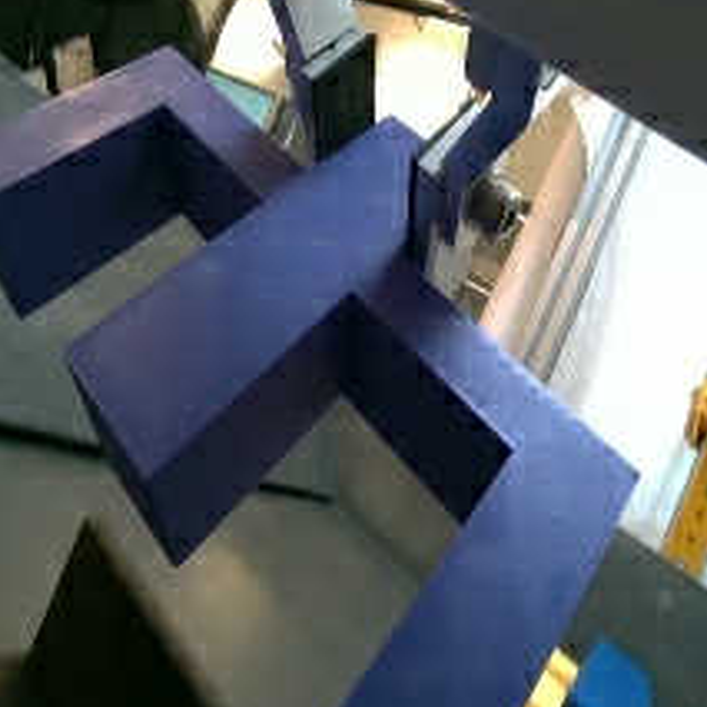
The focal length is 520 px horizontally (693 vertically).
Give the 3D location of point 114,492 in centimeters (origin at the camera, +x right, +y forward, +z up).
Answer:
(-15.3, 33.2, -6.7)

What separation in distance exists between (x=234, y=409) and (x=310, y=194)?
6.7cm

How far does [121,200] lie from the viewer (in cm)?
20.2

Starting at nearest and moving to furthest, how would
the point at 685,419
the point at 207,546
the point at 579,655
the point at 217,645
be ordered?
the point at 217,645 → the point at 207,546 → the point at 579,655 → the point at 685,419

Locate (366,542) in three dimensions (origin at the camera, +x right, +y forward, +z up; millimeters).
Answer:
(15, 567, -156)

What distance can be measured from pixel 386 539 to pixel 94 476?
0.324 m

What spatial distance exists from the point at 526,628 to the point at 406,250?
93mm

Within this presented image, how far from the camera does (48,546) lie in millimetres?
252

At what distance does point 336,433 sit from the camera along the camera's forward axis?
0.637 m

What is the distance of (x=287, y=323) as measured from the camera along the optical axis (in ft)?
0.492

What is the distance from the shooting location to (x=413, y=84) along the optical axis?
1525mm

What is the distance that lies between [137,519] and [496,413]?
25.8cm

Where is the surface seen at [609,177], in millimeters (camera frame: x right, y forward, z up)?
(320, 641, 165)

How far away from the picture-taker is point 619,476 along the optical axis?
0.135 m

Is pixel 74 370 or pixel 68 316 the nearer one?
pixel 74 370

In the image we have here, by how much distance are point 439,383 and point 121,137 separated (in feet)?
0.453

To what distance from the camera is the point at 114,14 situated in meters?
0.711

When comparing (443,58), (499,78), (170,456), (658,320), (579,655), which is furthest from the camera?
(443,58)

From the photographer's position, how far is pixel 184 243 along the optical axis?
49.5 cm

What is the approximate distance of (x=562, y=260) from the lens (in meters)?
0.648

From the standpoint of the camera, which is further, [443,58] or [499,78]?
[443,58]

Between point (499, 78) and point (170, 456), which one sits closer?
point (170, 456)
